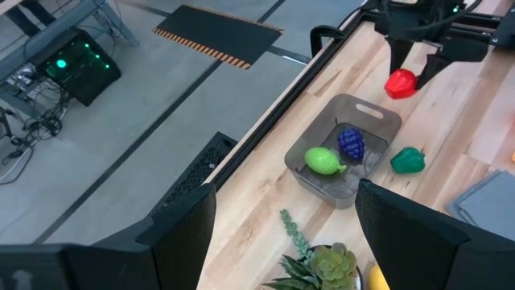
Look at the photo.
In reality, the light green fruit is 4.6cm wide.
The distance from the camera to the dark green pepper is 45.8cm.
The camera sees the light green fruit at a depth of 49.6cm.
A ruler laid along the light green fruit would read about 8.0cm.
